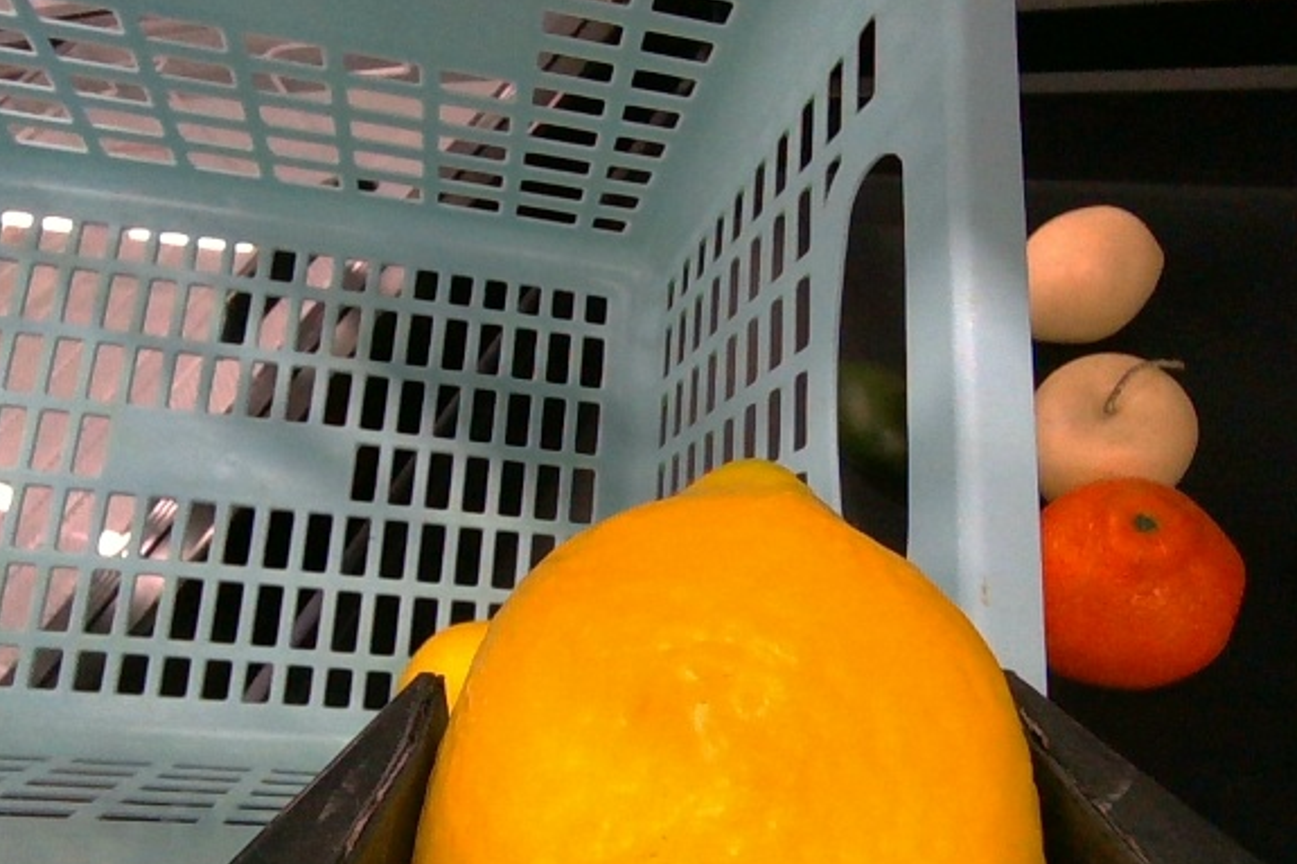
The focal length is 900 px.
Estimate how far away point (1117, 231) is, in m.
0.51
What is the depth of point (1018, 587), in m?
0.16
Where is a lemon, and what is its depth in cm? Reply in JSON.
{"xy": [734, 799], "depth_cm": 6.5}
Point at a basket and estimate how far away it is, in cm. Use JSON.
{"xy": [348, 276], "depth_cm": 34.0}
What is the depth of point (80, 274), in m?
0.33
